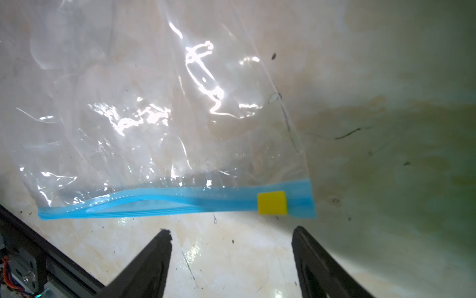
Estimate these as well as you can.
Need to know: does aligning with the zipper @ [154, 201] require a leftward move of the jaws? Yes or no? Yes
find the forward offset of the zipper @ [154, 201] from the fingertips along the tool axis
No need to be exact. The zipper @ [154, 201] is 4 centimetres ahead.
